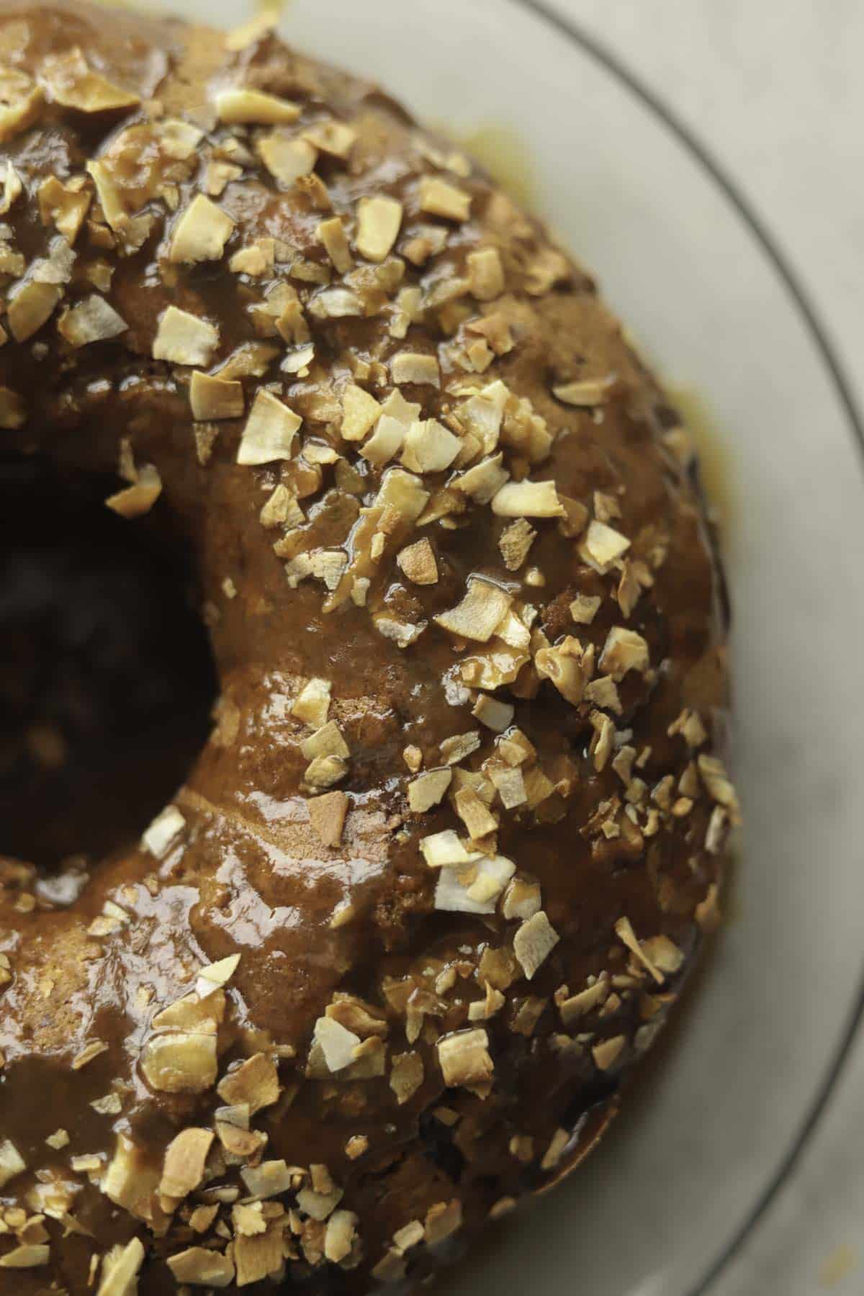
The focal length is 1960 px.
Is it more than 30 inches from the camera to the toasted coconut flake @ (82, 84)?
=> No.
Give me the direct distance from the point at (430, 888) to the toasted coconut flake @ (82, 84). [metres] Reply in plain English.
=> The point at (430, 888) and the toasted coconut flake @ (82, 84) are 0.127 metres apart.
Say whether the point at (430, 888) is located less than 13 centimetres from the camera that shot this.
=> No.
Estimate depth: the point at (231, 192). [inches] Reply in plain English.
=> From where the picture was taken, the point at (231, 192) is about 11.4 inches away.
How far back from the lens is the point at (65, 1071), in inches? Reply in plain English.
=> The z-distance from the camera to the point at (65, 1071) is 11.1 inches.
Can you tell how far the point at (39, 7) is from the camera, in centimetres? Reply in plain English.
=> The distance between the lens and the point at (39, 7) is 29.1 centimetres.
